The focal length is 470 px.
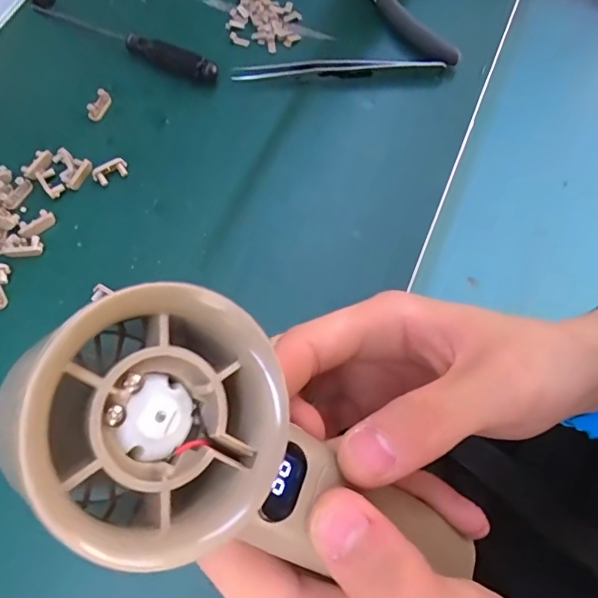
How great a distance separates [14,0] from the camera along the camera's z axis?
12.07 inches

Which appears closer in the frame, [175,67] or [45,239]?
[45,239]

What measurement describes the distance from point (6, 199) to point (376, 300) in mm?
211

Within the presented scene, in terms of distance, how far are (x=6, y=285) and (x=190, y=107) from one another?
0.145 m

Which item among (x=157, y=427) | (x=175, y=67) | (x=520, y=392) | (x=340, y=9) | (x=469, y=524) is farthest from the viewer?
(x=340, y=9)

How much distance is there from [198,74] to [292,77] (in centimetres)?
5.7

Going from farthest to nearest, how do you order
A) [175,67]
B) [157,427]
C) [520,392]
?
[175,67] > [520,392] > [157,427]

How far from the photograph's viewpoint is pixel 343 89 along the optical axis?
29.1 centimetres

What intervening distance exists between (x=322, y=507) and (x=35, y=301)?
0.193 meters

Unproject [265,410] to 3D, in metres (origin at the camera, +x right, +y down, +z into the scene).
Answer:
(-0.008, 0.028, 0.118)

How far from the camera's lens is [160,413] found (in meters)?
0.108

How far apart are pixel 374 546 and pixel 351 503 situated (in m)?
0.013

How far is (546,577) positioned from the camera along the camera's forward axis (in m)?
0.291

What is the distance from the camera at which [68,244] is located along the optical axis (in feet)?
0.839

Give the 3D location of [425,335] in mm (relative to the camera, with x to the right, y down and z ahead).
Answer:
(46, 13, 169)

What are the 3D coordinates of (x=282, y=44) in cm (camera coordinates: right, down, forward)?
(-1.0, -16.4, 30.3)

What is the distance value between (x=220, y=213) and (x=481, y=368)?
6.73 inches

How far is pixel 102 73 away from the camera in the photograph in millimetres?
290

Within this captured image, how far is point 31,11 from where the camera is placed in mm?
305

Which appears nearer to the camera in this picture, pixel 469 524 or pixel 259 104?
pixel 469 524

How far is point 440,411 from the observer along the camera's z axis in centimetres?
14.0

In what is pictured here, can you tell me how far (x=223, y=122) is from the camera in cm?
28.3

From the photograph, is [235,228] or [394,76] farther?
[394,76]
